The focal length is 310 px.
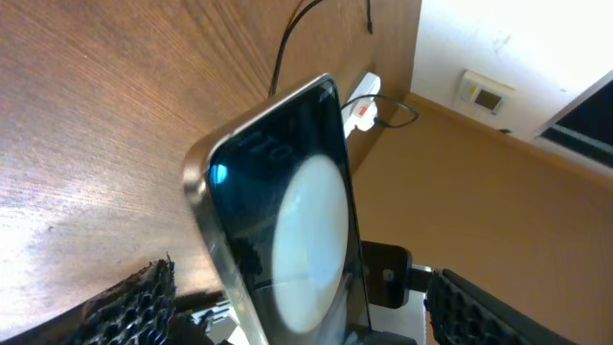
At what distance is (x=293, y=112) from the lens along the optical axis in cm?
8.2

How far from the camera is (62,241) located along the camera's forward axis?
0.262 metres

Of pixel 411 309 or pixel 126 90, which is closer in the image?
pixel 411 309

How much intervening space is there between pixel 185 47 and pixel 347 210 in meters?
0.216

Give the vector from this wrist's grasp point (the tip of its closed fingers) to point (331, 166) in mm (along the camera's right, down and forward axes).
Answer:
(9, -36, 11)

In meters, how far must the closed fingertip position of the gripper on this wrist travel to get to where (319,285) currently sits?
0.011

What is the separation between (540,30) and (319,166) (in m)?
0.659

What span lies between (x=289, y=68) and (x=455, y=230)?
0.689 metres

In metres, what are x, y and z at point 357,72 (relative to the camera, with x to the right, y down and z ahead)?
(0.095, -0.188, 0.581)

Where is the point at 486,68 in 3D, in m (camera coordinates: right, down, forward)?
(0.415, -0.242, 0.716)

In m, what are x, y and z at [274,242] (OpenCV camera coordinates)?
(-0.008, 0.018, 0.078)

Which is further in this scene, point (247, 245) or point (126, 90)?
point (126, 90)

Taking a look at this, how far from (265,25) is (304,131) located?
0.276m

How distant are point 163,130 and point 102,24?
4.08 inches

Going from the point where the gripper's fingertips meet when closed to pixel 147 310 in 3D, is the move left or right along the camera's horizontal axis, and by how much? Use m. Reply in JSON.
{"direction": "left", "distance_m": 0.041}

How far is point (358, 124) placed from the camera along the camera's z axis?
0.614 metres

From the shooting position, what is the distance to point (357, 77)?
0.593m

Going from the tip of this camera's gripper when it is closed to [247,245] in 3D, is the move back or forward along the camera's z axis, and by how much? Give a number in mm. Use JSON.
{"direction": "back", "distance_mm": 26}

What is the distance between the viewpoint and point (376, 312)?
21.7 cm

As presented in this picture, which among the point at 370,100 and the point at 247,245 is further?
the point at 370,100

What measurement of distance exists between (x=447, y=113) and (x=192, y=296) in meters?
0.872

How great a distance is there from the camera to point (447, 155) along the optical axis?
36.64 inches

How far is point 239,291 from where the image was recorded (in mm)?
69

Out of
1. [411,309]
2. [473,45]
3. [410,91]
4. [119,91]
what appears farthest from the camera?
[410,91]

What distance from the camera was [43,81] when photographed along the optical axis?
191mm

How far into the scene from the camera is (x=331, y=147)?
10.5cm

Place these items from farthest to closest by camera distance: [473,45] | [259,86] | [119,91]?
1. [473,45]
2. [259,86]
3. [119,91]
